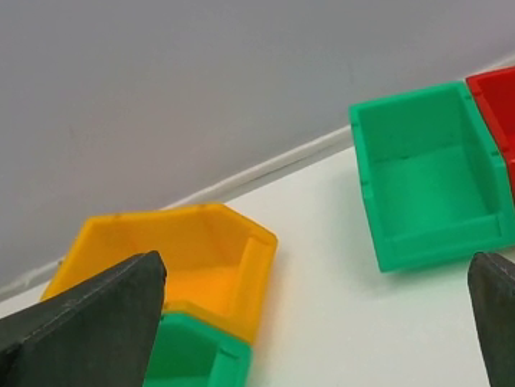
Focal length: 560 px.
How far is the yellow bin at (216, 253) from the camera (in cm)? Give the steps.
Physical span ≈ 18.2 cm
Edges: (76, 239), (266, 280)
Span in pixels = √((266 − 76)² + (280 − 239)²) = 194 px
Depth = focal length × physical span ÷ span in pixels = 560 × 18.2 ÷ 194 = 52.5 cm
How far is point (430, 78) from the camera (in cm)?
70.2
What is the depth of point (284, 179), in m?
0.642
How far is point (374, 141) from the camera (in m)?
0.590
